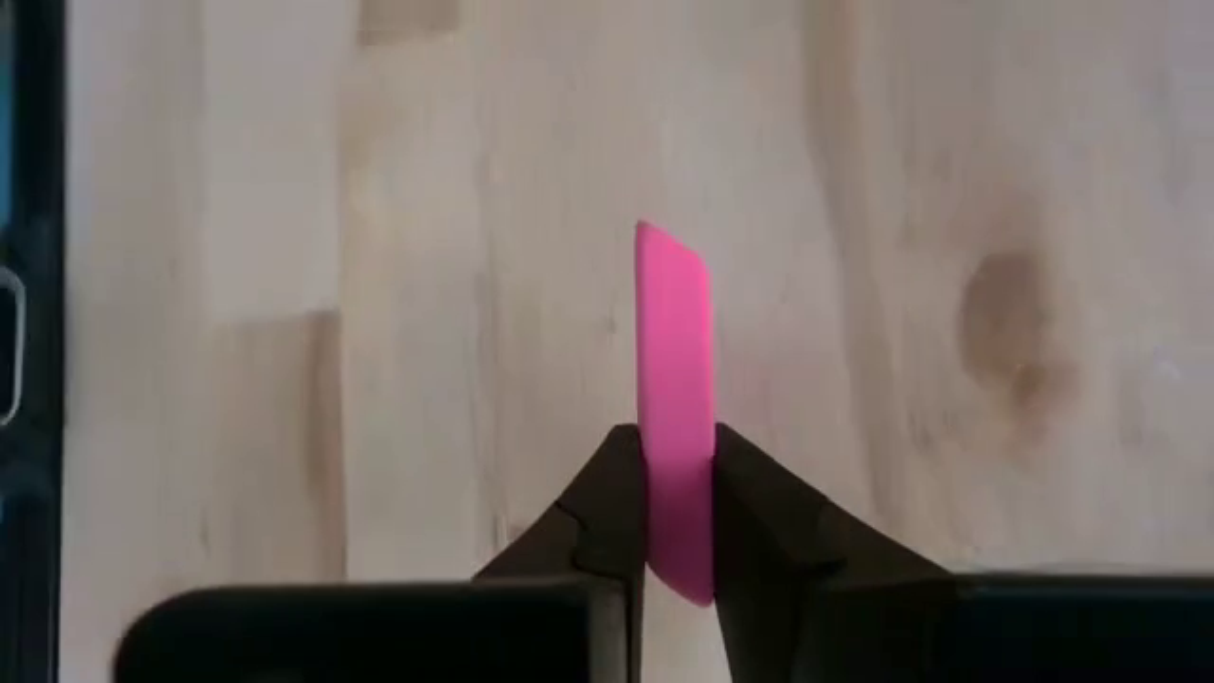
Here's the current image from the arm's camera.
What's the pink eraser located at x=676, y=418's width?
Answer: 0.011 metres.
Quick question, how long is the pink eraser located at x=676, y=418?
[A] 0.097 metres
[B] 0.053 metres
[C] 0.177 metres
[D] 0.029 metres
Answer: B
